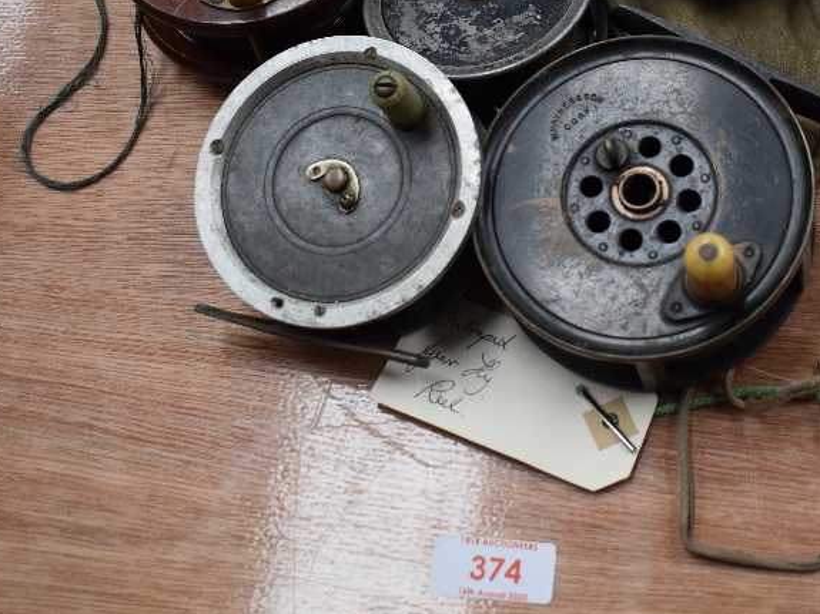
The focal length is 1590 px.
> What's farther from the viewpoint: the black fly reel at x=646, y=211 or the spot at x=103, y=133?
The spot at x=103, y=133.
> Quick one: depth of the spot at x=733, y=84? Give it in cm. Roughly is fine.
51 cm.
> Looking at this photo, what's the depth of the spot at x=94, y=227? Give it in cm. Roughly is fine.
56 cm.
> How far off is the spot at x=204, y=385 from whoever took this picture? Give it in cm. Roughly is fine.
53 cm.
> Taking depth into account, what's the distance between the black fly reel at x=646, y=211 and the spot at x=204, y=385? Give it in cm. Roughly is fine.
16 cm.
